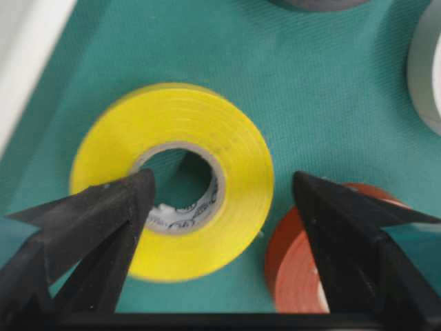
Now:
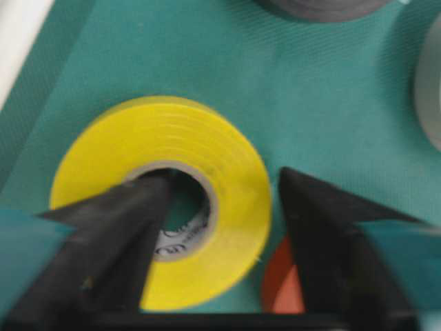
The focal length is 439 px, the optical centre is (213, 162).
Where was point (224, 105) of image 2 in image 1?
[230, 90]
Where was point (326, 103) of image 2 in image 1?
[325, 86]
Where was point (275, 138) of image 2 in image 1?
[278, 120]
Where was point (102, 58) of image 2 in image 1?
[118, 49]
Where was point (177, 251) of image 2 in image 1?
[187, 225]
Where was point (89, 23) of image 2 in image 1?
[105, 17]
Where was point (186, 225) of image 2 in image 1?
[196, 202]
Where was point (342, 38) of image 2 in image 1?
[339, 26]
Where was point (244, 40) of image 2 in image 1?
[248, 29]
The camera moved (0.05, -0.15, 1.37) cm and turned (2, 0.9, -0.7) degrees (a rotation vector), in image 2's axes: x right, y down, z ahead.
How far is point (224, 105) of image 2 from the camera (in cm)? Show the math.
In image 1: (230, 90)
Lens distortion: small
With the camera's turn undone = (230, 90) rotated by (-2, -0.9, 0.7) degrees = (224, 106)
Shift in y = 106 - 105 = 1 px, too small to triangulate
Depth by eye ≈ 15.2 cm
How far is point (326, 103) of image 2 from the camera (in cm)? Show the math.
In image 1: (325, 86)
Lens distortion: small
With the camera's turn undone = (325, 86) rotated by (-2, -0.9, 0.7) degrees = (318, 103)
Shift in x = 318 - 326 = -8 px, too small to triangulate
Depth by eye ≈ 15.8 cm
